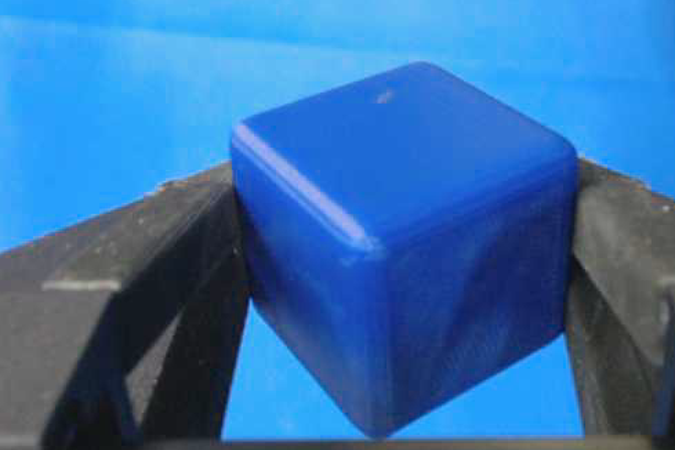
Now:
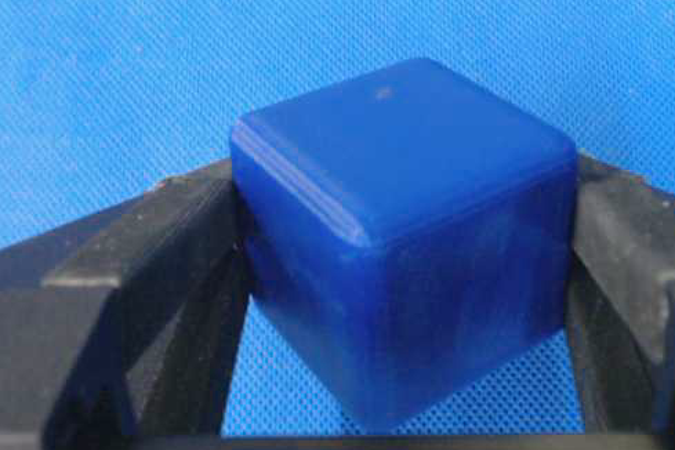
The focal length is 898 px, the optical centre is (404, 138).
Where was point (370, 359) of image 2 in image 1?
moved
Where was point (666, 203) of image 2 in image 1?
on the gripper
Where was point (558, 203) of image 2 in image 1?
on the gripper
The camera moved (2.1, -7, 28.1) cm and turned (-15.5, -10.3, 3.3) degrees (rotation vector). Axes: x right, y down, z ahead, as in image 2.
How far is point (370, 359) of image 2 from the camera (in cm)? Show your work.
Match in image 1: it moved, so can't triangulate
Depth by eye ≈ 11.8 cm
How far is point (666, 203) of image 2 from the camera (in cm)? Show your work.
Match in image 1: it moves with the camera, so can't triangulate
Depth by eye ≈ 11.4 cm
